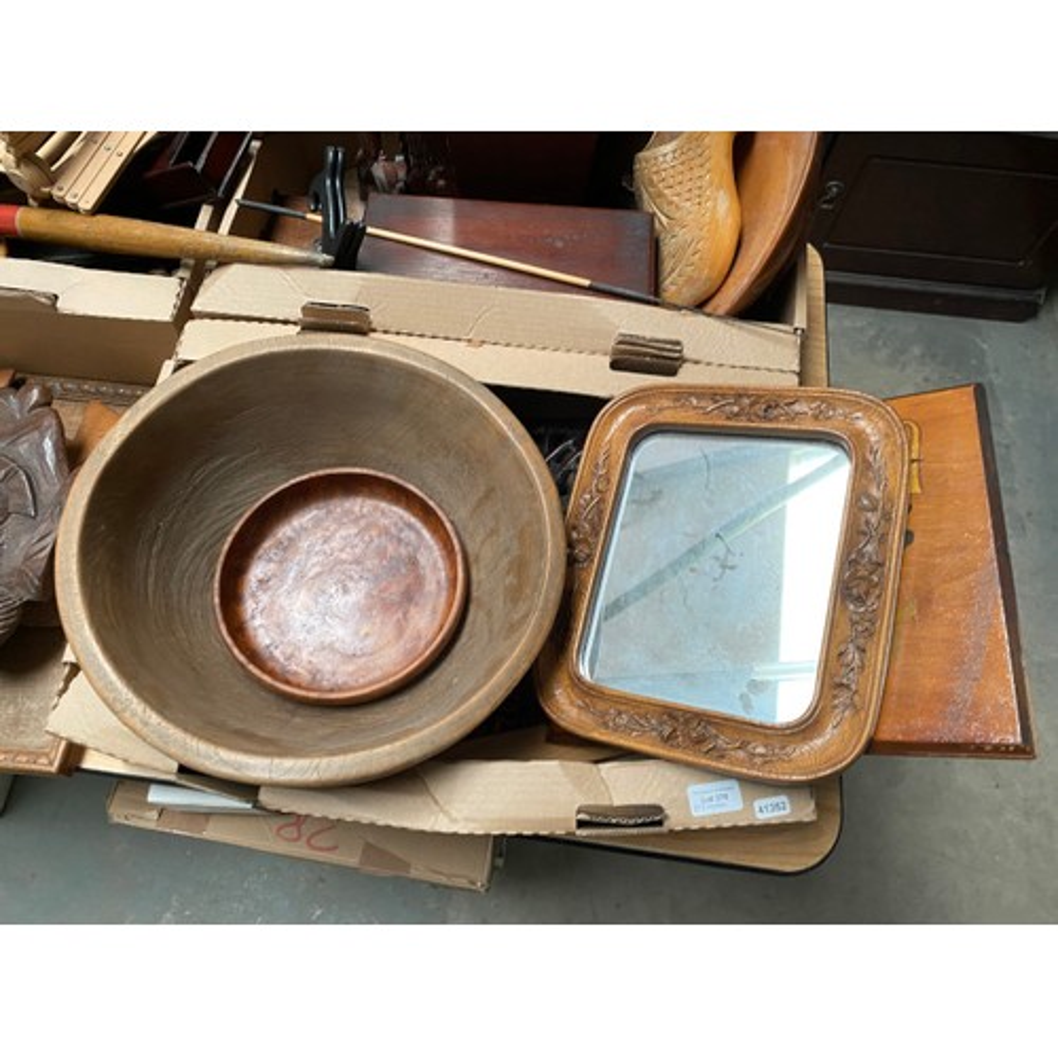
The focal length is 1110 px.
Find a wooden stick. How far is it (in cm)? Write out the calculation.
Location: (472, 254)
Edge pixels: (240, 199), (659, 301)
Span in pixels = √((659 − 240)² + (301 − 199)²) = 431 px
Real span ≈ 38.0 cm
Distance from the camera = focal length × real span ÷ span in pixels = 1110 × 38.0 ÷ 431 = 97.9 cm
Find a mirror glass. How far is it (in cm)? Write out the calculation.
Location: (720, 572)
Edge pixels: (673, 701), (769, 436)
Span in pixels = √((769 − 673)² + (701 − 436)²) = 282 px
Real span ≈ 21.6 cm
Distance from the camera = focal length × real span ÷ span in pixels = 1110 × 21.6 ÷ 282 = 85.0 cm
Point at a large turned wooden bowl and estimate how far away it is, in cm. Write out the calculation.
Location: (235, 466)
Edge pixels: (62, 614), (553, 487)
Span in pixels = √((553 − 62)² + (614 − 487)²) = 507 px
Real span ≈ 38.7 cm
Distance from the camera = focal length × real span ÷ span in pixels = 1110 × 38.7 ÷ 507 = 84.7 cm
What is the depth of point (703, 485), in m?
0.873
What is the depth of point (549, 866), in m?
1.173
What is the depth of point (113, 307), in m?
0.939
